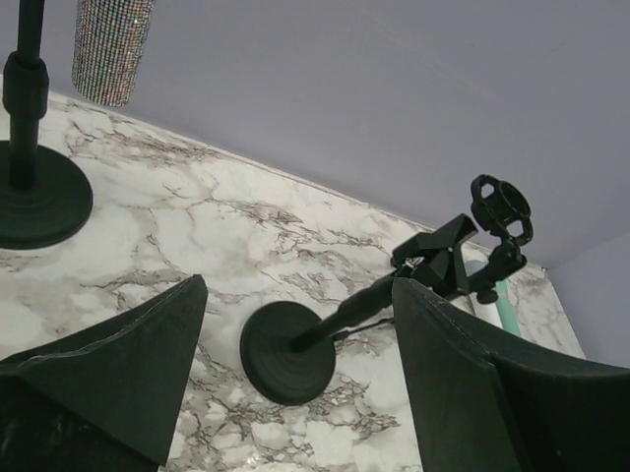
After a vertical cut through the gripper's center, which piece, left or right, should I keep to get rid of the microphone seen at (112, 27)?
right
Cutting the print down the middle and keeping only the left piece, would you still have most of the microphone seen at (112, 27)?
yes
